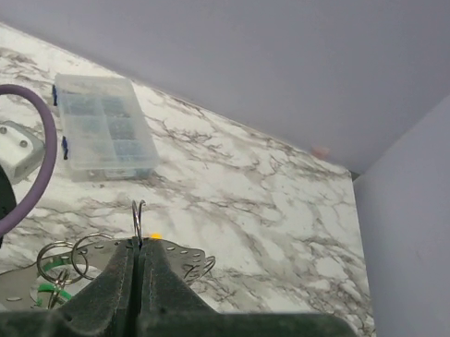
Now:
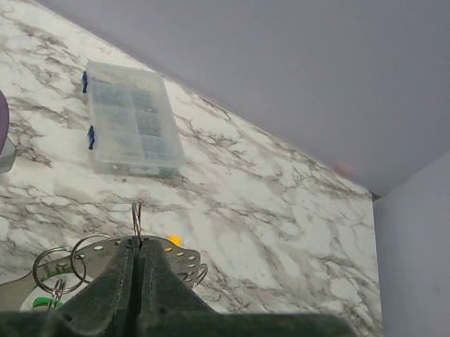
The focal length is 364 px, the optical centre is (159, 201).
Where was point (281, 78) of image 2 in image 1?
[247, 70]
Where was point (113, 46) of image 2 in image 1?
[81, 57]
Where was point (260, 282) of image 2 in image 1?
[245, 270]
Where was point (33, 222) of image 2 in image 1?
[15, 235]
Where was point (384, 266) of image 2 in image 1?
[369, 241]
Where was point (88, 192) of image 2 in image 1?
[67, 201]
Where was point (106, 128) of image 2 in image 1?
[80, 137]
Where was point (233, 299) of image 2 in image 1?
[219, 289]
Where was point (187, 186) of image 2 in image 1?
[164, 184]
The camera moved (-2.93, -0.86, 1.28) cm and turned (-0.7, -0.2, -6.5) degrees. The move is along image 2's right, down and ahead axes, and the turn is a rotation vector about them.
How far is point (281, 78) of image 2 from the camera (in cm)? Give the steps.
In image 1: (247, 70)
Lens distortion: small
Corrected for the turn = (247, 70) rotated by (0.7, 0.2, 6.5) degrees = (263, 76)
Shift in x = 263 - 281 = -18 px
Pixels from centre = 263 - 159 = 104 px
Depth = (focal length × move right - pixels from centre × move ahead) / shift = (364 × (-2.93) - 104 × 1.28) / (-18) = (-1066.52 - 133.12) / (-18) = -1199.64 / (-18) = 66.6 cm
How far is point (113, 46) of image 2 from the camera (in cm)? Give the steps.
In image 1: (81, 57)
Lens distortion: small
Corrected for the turn = (81, 57) rotated by (0.7, 0.2, 6.5) degrees = (99, 44)
Shift in x = 99 - 113 = -14 px
Pixels from centre = 99 - 159 = -60 px
Depth = (focal length × move right - pixels from centre × move ahead) / shift = (364 × (-2.93) - (-60) × 1.28) / (-14) = (-1066.52 - (-76.8)) / (-14) = -989.72 / (-14) = 70.7 cm
